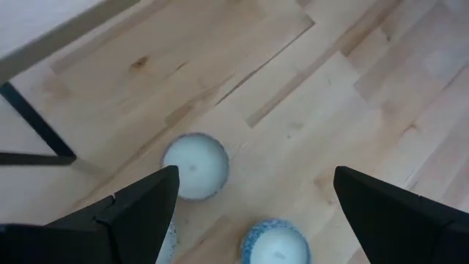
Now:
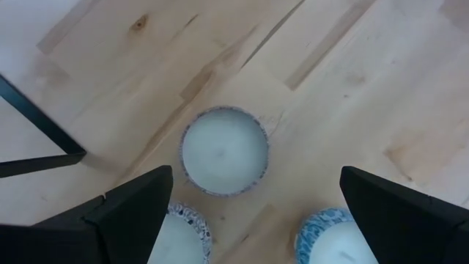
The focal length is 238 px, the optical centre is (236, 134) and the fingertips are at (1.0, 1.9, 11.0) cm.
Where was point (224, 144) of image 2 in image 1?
[196, 160]
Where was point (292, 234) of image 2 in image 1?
[240, 238]
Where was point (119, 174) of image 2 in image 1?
[101, 180]
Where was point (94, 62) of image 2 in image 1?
[98, 86]
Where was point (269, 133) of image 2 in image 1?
[230, 157]
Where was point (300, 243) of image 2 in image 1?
[245, 243]
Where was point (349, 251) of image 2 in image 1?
[283, 252]
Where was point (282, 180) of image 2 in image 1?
[237, 195]
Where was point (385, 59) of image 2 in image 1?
[317, 114]
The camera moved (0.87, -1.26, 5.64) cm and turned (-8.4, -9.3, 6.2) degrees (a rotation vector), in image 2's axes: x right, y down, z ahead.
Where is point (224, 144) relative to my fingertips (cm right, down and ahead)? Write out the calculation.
Same point in image 1: (196, 160)
Lens distortion: small
Corrected for the turn = (196, 160) rotated by (8.4, 9.3, -6.2) degrees = (236, 127)
Shift in y = 127 - 144 = -17 px
Pixels from centre = 127 - 134 = -7 px
Depth = (focal length * move down - pixels from centre * move ahead) / shift = (238 * (-1.26) - (-7) * 5.64) / (-17) = (-299.88 - (-39.48)) / (-17) = -260.4 / (-17) = 15.3 cm
Right of the camera = (x - centre x) * depth / focal length = (224 - 236) * 15.3 / 238 = -0.8 cm
Down from the camera = (y - centre y) * depth / focal length = (144 - 134) * 15.3 / 238 = 0.6 cm
Offset = (right, down, depth) - fingertips = (-0.8, 0.6, 15.3) - (1.0, 1.9, 11.0) = (-1.8, -1.3, 4.3) cm
Is that point where the fingertips would close? no
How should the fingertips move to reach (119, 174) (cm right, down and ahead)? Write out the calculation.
Same point in image 1: (101, 180)
Lens distortion: small
Corrected for the turn = (101, 180) rotated by (8.4, 9.3, -6.2) degrees = (154, 154)
Shift in x = 154 - 119 = 35 px
Pixels from centre = 154 - 236 = -82 px
Depth = (focal length * move right - pixels from centre * move ahead) / shift = (238 * 0.87 - (-82) * 5.64) / 35 = (207.06 - (-462.48)) / 35 = 669.54 / 35 = 19.1 cm
Right of the camera = (x - centre x) * depth / focal length = (119 - 236) * 19.1 / 238 = -9.4 cm
Down from the camera = (y - centre y) * depth / focal length = (174 - 134) * 19.1 / 238 = 3.2 cm
Offset = (right, down, depth) - fingertips = (-9.4, 3.2, 19.1) - (1.0, 1.9, 11.0) = (-10.4, 1.3, 8.1) cm
Is that point where the fingertips would close? no
